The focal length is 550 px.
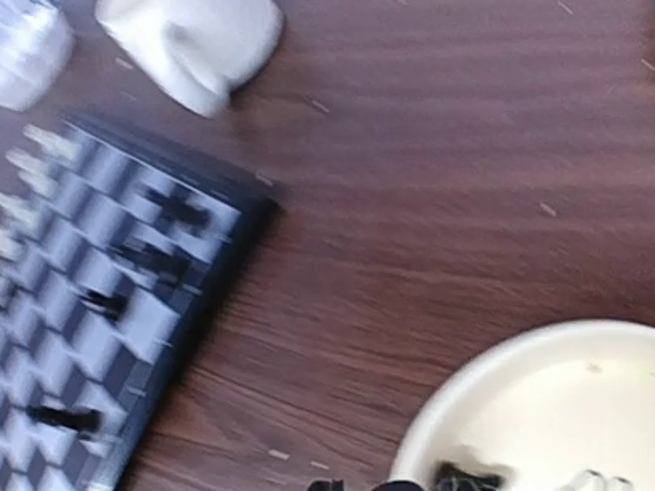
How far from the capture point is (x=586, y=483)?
0.162 meters

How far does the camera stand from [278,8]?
1.233 ft

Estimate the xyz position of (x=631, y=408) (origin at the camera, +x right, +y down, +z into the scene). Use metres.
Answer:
(0.105, 0.059, 0.164)

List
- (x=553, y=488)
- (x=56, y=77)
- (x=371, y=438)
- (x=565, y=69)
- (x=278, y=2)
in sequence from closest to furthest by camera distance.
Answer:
(x=553, y=488), (x=371, y=438), (x=565, y=69), (x=278, y=2), (x=56, y=77)

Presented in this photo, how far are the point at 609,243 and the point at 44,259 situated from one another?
369mm

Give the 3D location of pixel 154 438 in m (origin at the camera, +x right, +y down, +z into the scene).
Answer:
(-0.096, 0.106, 0.277)

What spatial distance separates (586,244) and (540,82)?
0.089m

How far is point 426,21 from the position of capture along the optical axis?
0.979 ft

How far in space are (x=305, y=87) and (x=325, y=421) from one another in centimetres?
19.7

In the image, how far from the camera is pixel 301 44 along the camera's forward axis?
34.4 cm

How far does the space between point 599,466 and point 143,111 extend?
1.280ft

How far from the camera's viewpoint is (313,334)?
254 millimetres

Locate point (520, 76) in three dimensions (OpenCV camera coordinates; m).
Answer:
(0.096, -0.085, 0.252)

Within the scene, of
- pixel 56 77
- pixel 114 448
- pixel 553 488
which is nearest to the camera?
pixel 553 488

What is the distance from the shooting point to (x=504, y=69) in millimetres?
258

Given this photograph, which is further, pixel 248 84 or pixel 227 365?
pixel 248 84

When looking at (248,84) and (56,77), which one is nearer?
(248,84)

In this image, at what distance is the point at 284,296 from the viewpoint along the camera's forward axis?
0.271m

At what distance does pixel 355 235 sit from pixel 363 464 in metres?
0.108

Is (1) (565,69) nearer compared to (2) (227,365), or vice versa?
(1) (565,69)

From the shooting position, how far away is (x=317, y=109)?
0.311m

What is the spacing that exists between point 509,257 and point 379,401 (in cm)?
8.2

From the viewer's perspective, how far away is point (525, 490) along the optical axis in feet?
0.564
